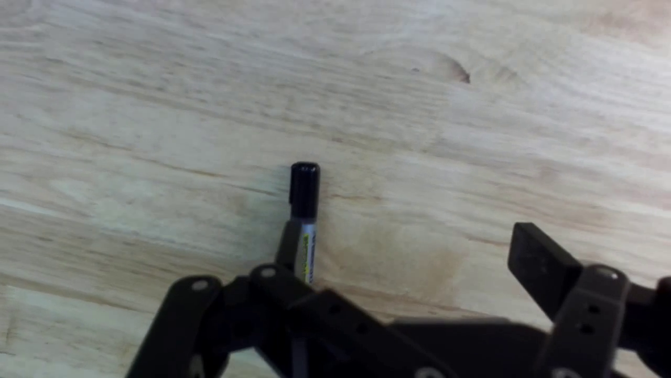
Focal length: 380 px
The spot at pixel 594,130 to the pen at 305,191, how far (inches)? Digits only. 8
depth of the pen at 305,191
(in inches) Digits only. 10
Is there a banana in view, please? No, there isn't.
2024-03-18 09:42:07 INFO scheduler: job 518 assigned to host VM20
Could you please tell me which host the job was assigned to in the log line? VM20
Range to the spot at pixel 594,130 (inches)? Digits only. 10
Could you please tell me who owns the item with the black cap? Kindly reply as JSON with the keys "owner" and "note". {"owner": null, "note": "The photo can't show who owns it."}
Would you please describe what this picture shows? A marker with a black cap lies on a light wooden surface, partly hidden by the black gripper at the bottom of the view.
